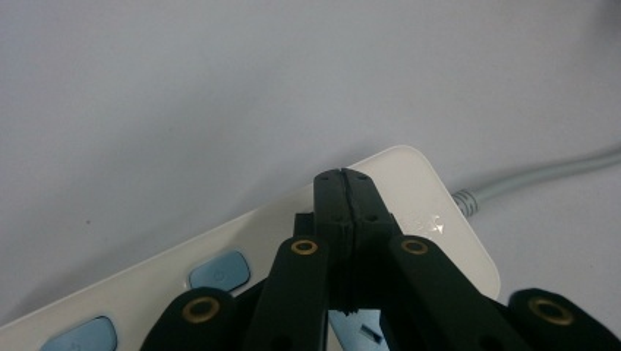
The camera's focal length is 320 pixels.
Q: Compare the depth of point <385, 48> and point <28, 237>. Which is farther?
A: Point <385, 48>.
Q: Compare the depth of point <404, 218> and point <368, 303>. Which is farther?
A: Point <404, 218>.
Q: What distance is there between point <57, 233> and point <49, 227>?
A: About 0.4 centimeters.
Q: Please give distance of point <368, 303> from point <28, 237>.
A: About 13.5 centimeters.
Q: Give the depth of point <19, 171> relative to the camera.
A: About 13.3 centimeters.
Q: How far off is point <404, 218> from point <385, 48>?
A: About 11.2 centimeters.
